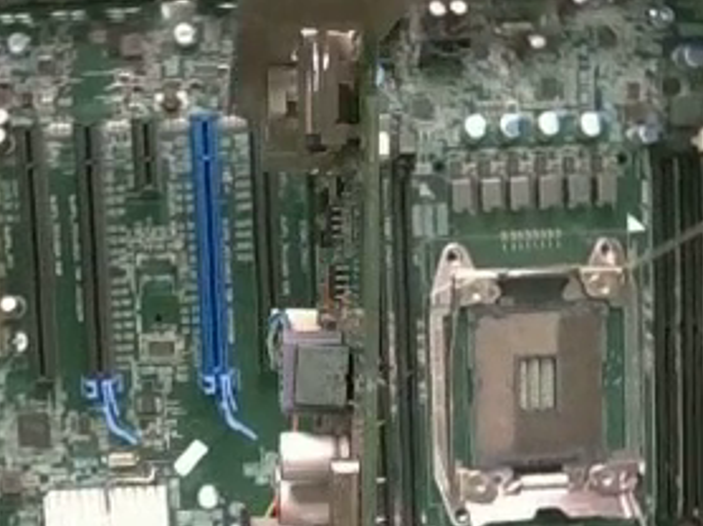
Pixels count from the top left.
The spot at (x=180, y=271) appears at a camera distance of 0.353 m.
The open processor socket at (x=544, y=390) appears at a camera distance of 0.370 m.
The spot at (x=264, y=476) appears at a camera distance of 0.355 m.
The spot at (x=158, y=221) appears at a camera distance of 0.353 m.
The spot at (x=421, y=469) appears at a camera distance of 0.363 m.
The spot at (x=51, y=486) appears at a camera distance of 0.345 m.
